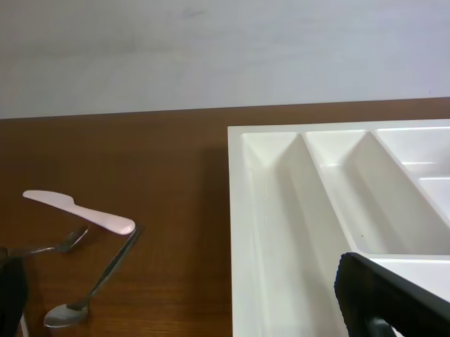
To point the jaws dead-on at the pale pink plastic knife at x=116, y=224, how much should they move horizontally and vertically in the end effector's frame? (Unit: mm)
Left: 74 mm, down: 154 mm

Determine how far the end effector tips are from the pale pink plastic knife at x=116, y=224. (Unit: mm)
278 mm

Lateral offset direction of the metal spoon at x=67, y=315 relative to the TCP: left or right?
Left

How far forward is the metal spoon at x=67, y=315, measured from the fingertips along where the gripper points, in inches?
4.4 in

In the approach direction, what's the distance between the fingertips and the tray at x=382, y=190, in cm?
22.8 cm

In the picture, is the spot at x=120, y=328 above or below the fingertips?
Below

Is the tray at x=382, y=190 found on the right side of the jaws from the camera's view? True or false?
True

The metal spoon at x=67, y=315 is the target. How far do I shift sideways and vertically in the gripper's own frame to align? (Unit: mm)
Left: 95 mm, down: 162 mm

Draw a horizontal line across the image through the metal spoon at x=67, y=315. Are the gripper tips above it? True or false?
True

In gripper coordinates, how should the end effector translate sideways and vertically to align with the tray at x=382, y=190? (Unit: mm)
Right: 215 mm, down: 115 mm

